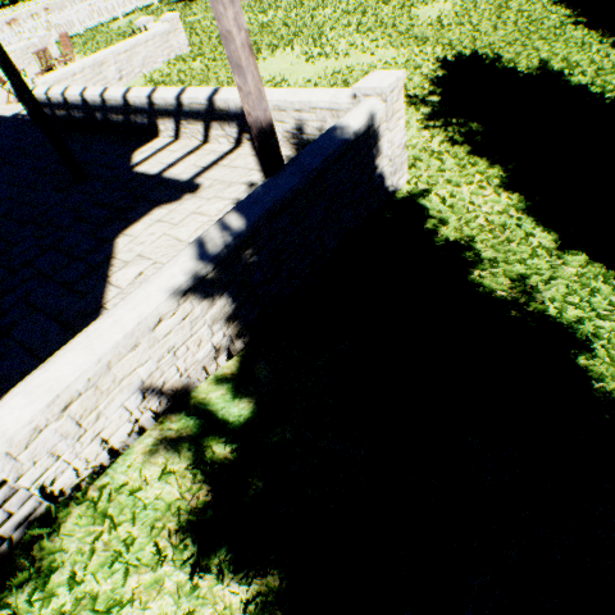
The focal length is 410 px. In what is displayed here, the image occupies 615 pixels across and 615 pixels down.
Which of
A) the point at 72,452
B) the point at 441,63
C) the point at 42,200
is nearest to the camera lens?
the point at 72,452

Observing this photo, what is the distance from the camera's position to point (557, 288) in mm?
4355

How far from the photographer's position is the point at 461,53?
356 inches

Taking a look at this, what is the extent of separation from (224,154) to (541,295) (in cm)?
502

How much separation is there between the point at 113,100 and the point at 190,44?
24.5 feet

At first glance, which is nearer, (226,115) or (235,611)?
(235,611)

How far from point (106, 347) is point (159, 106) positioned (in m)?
5.98

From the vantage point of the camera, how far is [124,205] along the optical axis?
609cm

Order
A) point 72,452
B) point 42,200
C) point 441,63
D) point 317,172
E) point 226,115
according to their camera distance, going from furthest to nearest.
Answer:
point 441,63
point 42,200
point 226,115
point 317,172
point 72,452

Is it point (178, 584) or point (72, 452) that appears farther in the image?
point (72, 452)

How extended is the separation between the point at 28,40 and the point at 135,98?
51.5 ft

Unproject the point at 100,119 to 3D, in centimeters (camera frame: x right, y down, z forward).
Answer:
(-439, -399, 873)

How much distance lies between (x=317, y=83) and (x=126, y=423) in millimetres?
8473

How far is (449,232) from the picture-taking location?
16.8ft

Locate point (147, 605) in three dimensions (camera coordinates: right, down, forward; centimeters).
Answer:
(-93, 173, 241)

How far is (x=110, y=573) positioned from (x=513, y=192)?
6.09 metres

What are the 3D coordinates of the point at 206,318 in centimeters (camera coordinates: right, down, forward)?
(-84, 9, 345)

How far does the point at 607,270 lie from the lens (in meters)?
4.48

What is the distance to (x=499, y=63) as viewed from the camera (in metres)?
8.65

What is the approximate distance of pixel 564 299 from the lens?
13.8ft

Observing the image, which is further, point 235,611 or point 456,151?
point 456,151

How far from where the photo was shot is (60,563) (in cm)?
255

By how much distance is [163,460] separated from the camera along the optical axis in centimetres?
315
